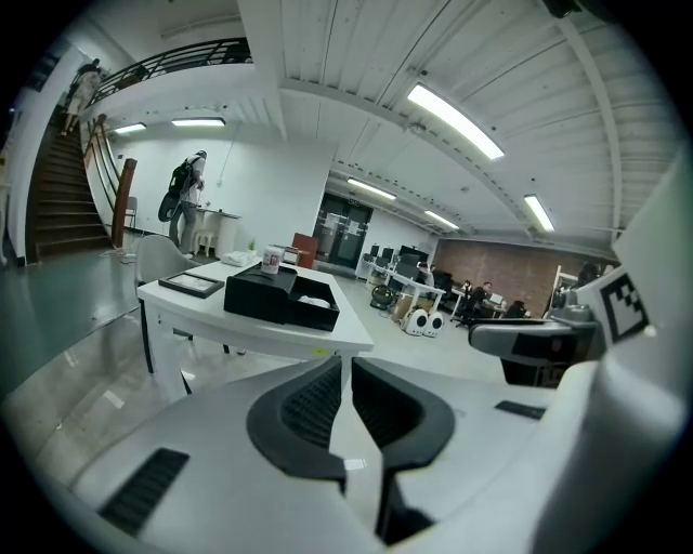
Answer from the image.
1. Is the separation between pixel (270, 207) and the camera under 1.9 m? (Y/N)
N
2. Is the separation between pixel (275, 238) and the camera under 5 m? (Y/N)
Y
3. Is the separation between pixel (363, 317) and the camera under 2 m? (Y/N)
N
4. Is the separation between pixel (362, 176) and the camera under 3 m? (Y/N)
N
5. Is the separation between pixel (218, 218) and the camera under 2 m? (Y/N)
N
6. Is the separation between pixel (357, 285) and the camera under 9 m? (Y/N)
Y
7. Report the depth value at pixel (225, 324). (in m) Reply in plain English.
Estimated at 0.30 m.
8. how far away is pixel (275, 238) from pixel (218, 218)
(in m) Reply in plain English.
The distance is about 1.12 m.
